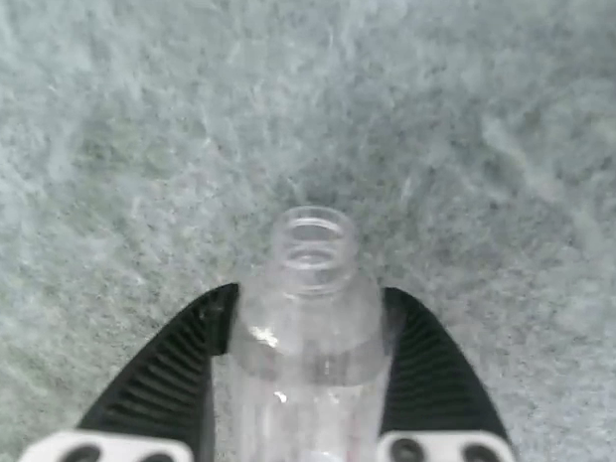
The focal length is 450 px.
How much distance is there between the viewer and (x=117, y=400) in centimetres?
8.7

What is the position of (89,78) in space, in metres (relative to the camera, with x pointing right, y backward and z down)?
(-0.056, -0.116, -0.039)

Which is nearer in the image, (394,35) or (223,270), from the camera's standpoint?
(394,35)

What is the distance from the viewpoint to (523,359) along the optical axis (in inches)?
5.68

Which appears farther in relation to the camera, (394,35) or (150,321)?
(150,321)

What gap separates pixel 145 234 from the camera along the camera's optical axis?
0.136 metres

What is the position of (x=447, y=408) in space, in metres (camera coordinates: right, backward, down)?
(0.027, -0.086, 0.034)

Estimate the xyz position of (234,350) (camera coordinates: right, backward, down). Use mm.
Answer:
(-20, -125, 33)

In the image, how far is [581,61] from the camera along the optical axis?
10.2 cm

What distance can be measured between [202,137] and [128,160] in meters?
0.023

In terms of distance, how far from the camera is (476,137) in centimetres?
11.2

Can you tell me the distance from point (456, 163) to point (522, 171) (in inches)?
0.66

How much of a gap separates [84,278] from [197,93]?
2.91 inches

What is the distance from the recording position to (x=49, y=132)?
0.406 feet

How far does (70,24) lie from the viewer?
0.110 metres

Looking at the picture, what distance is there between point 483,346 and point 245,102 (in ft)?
0.342

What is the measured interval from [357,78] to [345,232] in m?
0.040

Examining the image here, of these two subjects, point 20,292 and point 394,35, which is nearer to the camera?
point 394,35

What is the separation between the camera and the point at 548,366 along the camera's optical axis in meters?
0.145

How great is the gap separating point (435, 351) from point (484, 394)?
0.051 ft

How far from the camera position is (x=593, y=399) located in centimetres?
15.1
